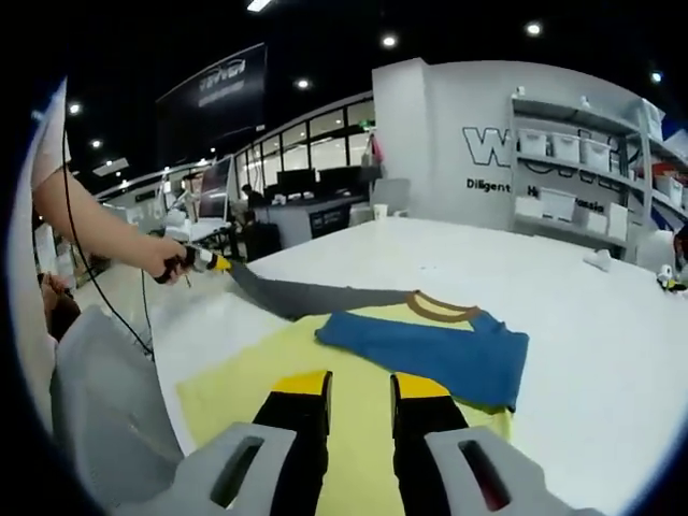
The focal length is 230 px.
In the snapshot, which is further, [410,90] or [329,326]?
[410,90]

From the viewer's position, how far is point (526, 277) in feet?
1.509

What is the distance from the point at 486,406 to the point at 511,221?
6.620ft

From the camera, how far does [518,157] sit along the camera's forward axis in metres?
1.468

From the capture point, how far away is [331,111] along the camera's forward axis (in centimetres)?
354.0

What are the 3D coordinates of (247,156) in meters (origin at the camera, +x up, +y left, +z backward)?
(3.320, 3.188, -5.545)

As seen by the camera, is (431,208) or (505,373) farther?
(431,208)

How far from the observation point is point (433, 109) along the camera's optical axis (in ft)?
7.042

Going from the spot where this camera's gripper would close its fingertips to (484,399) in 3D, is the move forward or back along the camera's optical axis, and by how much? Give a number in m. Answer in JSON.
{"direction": "forward", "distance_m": 0.069}

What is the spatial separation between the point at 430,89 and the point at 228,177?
268.9cm

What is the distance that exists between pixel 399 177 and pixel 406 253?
2178mm

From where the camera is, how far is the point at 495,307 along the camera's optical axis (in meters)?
0.365

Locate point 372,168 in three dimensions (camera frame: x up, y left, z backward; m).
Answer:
(1.207, -0.190, -2.526)

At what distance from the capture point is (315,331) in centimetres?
34.5

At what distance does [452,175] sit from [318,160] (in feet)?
9.147

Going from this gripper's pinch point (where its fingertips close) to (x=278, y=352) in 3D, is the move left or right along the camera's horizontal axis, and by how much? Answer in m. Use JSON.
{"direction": "left", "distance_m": 0.125}

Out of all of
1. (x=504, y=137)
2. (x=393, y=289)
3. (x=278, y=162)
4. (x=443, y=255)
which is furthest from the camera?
(x=278, y=162)

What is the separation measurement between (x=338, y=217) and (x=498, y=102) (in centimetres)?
238.1

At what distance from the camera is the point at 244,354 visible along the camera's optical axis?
303 mm

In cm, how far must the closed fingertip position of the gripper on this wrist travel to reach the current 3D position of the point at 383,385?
14.5

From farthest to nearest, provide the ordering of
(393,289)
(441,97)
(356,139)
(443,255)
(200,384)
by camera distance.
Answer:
(356,139) > (441,97) > (443,255) > (393,289) > (200,384)

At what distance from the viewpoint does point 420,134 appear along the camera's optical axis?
2200 mm

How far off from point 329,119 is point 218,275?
164.76 inches

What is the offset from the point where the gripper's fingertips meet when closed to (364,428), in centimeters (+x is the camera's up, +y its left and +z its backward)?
(-10.7, 0.3, -6.4)

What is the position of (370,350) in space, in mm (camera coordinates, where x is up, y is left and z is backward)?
(-112, -19, -299)

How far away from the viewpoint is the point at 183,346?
0.307 metres

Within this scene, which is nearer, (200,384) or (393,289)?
(200,384)
